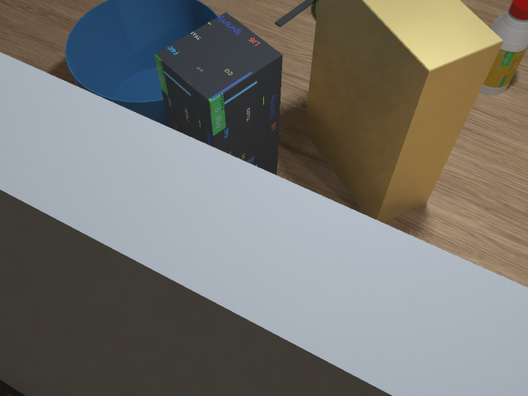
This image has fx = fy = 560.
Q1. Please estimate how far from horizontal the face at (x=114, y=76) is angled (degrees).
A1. 66

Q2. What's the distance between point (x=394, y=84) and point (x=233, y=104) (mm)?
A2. 141

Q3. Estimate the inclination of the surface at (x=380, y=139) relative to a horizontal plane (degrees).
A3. 90

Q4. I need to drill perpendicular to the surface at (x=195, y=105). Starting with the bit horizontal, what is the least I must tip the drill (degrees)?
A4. 0

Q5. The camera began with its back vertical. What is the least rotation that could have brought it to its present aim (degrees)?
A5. 58

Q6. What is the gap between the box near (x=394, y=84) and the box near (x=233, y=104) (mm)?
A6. 72

